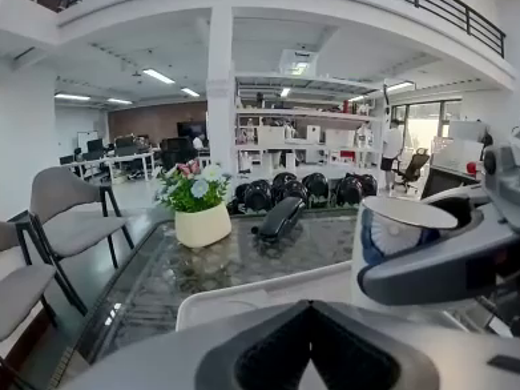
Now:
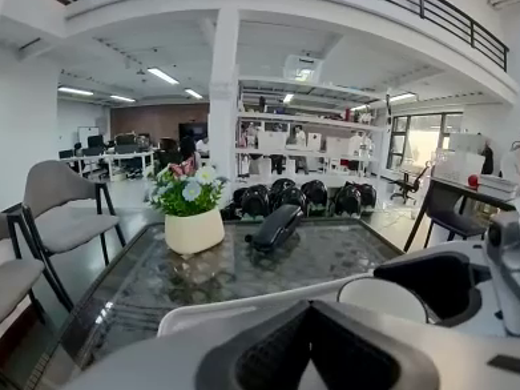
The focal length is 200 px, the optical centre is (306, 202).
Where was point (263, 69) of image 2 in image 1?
[260, 65]
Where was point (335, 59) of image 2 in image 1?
[331, 51]
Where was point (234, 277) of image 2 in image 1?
[242, 267]
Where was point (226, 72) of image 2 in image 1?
[222, 69]
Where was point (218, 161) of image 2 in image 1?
[221, 158]
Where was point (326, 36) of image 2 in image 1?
[321, 29]
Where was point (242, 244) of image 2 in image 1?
[249, 236]
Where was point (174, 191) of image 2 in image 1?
[183, 189]
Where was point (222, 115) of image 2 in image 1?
[221, 112]
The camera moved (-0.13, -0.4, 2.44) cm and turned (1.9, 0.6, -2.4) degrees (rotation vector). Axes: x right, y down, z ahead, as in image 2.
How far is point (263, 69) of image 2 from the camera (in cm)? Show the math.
In image 1: (260, 65)
Lens distortion: too large to triangulate
Estimated depth ≈ 409.7 cm
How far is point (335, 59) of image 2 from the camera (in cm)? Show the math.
In image 1: (331, 51)
Lens distortion: too large to triangulate
Estimated depth ≈ 333.2 cm
